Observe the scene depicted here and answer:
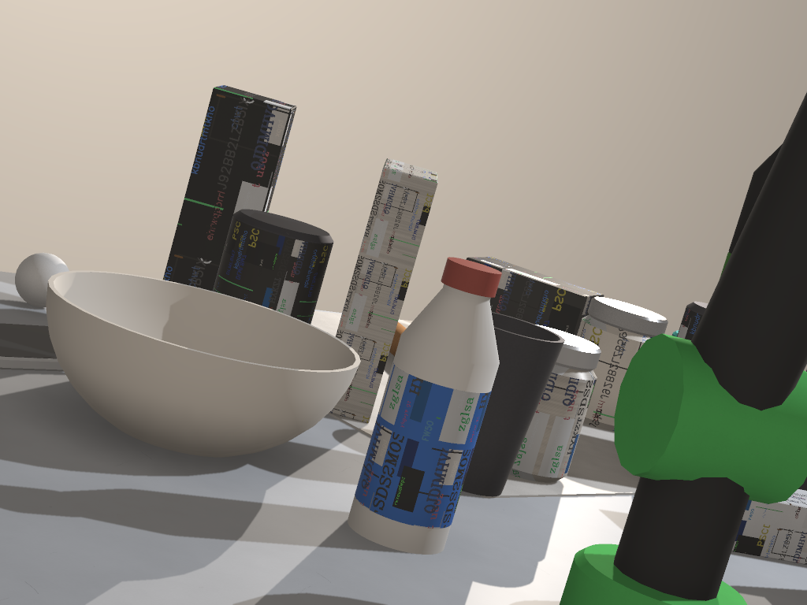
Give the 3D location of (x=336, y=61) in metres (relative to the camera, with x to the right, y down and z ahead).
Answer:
(-0.217, -0.774, 5.113)

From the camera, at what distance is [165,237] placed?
16.399 ft

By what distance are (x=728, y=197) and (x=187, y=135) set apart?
2.203 meters

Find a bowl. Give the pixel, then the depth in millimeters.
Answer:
[187,380], 844 millimeters

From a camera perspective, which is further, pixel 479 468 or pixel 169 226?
pixel 169 226

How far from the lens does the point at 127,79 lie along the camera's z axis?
480.1cm

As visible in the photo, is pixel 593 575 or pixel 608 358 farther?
pixel 608 358

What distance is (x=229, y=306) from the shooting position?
101.9cm

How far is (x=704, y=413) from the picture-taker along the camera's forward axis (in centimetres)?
74.8

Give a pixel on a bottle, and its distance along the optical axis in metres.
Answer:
(430, 416), 0.827 metres

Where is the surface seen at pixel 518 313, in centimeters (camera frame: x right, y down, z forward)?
(11.1, 1.0, 152.3)

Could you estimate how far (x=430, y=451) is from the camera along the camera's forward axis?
83.0 centimetres

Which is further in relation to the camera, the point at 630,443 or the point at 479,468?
the point at 479,468

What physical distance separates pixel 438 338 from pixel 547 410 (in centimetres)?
24.0

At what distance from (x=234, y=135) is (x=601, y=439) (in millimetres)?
373

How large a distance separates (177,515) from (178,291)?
249 mm

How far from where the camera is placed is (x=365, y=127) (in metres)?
5.227

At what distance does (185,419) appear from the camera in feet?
2.820

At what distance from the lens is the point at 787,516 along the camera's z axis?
1039 millimetres
